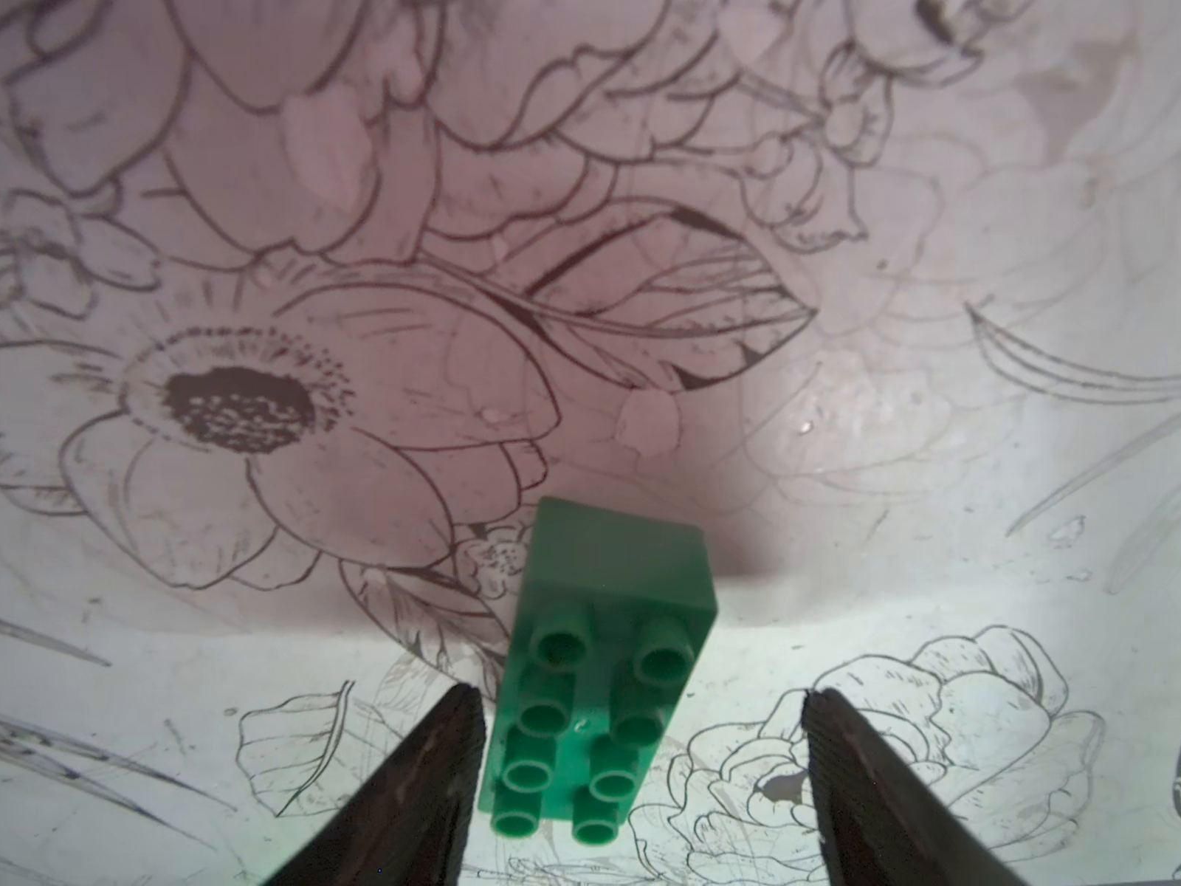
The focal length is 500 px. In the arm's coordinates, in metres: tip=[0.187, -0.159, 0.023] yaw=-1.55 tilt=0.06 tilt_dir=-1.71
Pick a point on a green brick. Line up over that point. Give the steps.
Green brick: at (615, 616)
Going straight down, the gripper lands at: (650, 716)
Offset right in the picture ≈ -0.006 m
Offset up in the picture ≈ 0.027 m
Picture right, in the arm's axes = (cos(yaw), sin(yaw)) = (cos(-1.55), sin(-1.55)) = (0.021, -1.000)
Picture up, in the arm's axes = (-sin(yaw), cos(yaw)) = (1.000, 0.021)
Move = offset right * picture right + offset up * picture up = -0.006 * (0.021, -1.000) + 0.027 * (1.000, 0.021) = (0.027, 0.007) m
Target = tip + move = (0.187, -0.159) + (0.027, 0.007) = (0.214, -0.152) m
Distance to move = sqrt(0.027^2 + 0.007^2) = 0.028 m
Lined up to begin with (within 0.02 m)? 0.028 >= 0.02, so no
